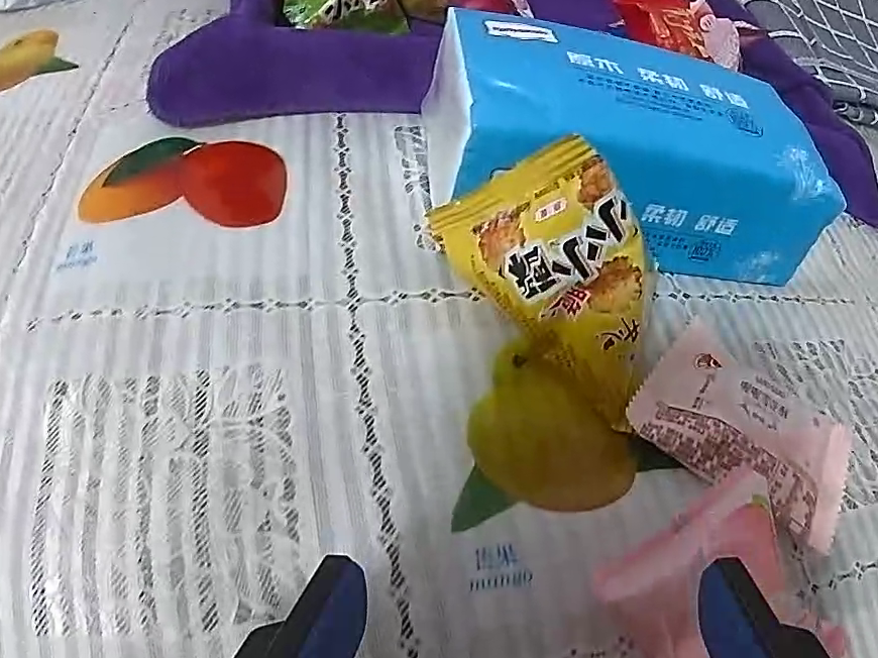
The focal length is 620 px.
Input: How big is the yellow packet at (x=551, y=242) along its longest side in m?
Output: My estimate is 0.073 metres.
Input: Tell me how far into the scene the purple towel at (x=237, y=69) sits, measured from the camera. (Unit: m)
Output: I'd estimate 0.201 metres.
Input: What's the z-distance of the yellow packet at (x=551, y=242) from the camera in m?
Output: Looks like 0.164 metres.
